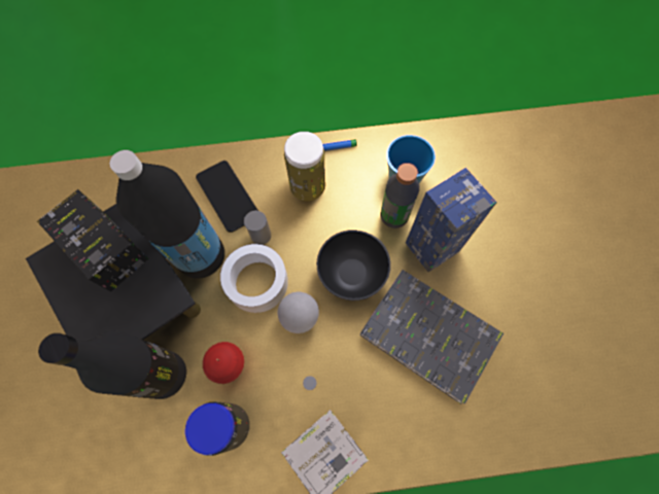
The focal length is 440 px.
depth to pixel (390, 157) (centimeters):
80.8
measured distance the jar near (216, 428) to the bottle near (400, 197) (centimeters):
42.7
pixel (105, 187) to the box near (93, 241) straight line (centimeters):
24.2
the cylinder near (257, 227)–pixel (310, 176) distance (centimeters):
12.3
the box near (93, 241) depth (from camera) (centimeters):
64.1
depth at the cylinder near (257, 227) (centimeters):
73.9
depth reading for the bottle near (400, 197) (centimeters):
70.3
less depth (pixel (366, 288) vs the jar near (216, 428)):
jar near (216, 428)
